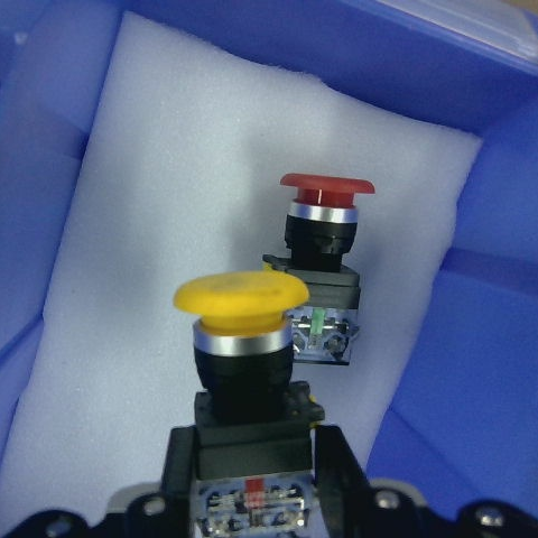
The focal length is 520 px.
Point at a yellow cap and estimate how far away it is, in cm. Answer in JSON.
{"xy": [244, 303], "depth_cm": 15.0}
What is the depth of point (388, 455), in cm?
25.9
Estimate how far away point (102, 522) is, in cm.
11.5
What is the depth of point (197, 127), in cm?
24.0
